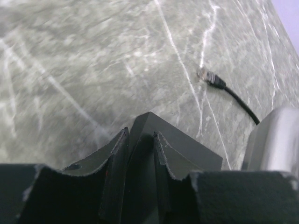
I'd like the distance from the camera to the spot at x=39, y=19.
14.8 cm, roughly.
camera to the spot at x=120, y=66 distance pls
17.9 cm.
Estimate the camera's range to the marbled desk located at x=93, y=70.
I'd say 16.4 cm.
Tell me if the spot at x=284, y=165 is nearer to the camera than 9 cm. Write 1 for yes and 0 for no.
1
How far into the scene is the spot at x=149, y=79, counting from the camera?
About 19.4 cm from the camera.
